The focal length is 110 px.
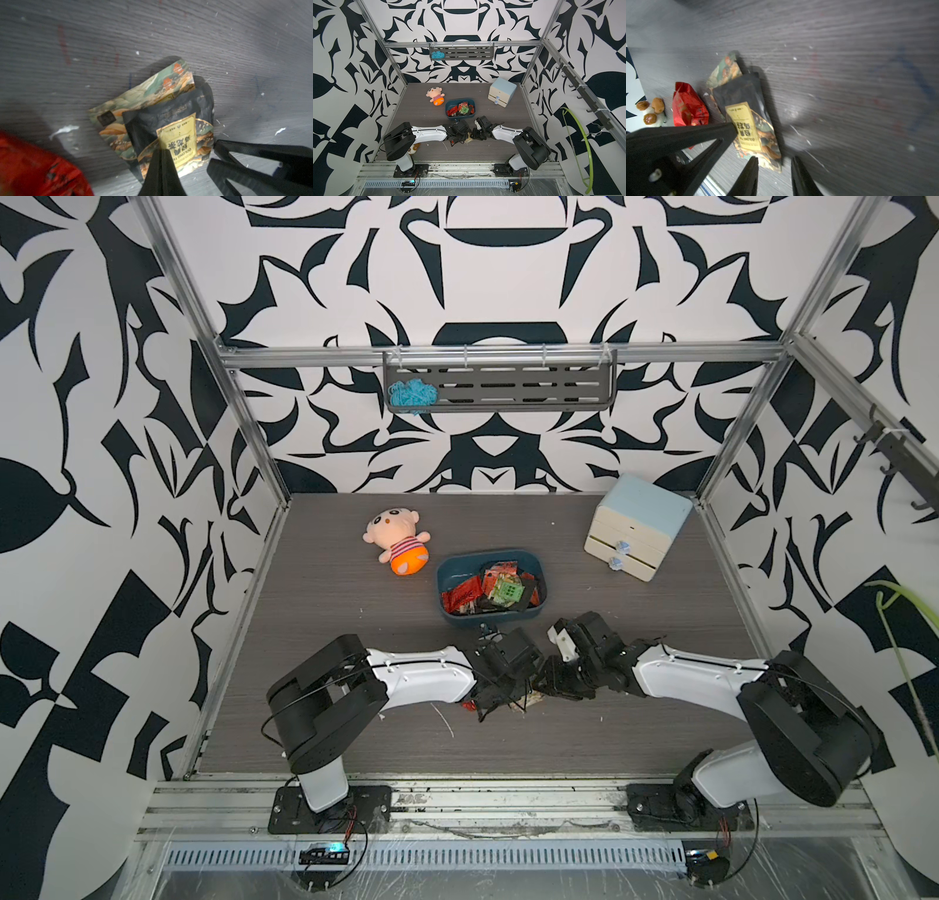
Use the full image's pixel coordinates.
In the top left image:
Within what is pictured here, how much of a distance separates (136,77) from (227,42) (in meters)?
0.087

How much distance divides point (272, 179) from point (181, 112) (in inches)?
2.69

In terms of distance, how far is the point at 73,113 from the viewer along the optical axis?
6.6 cm

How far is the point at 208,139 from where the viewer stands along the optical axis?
0.108m

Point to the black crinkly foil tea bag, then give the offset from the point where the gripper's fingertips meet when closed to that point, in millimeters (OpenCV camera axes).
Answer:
[169,110], offset (8, -40, -13)

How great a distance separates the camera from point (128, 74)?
0.073m

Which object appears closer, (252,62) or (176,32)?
(176,32)

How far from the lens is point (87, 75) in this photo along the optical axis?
0.212ft

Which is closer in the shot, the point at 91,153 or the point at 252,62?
the point at 91,153

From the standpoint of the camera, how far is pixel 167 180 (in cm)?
6.2

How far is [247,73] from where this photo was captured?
119 mm

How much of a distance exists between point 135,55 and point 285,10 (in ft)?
0.563

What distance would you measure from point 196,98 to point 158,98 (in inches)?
1.25

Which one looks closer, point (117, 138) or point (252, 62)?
point (117, 138)

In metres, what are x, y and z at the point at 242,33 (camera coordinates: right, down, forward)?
(0.079, -0.054, 0.102)

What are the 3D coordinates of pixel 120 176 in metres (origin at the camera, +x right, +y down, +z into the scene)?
(-0.031, 0.062, 0.090)

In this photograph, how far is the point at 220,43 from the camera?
0.095 metres

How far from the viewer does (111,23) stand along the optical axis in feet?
0.206
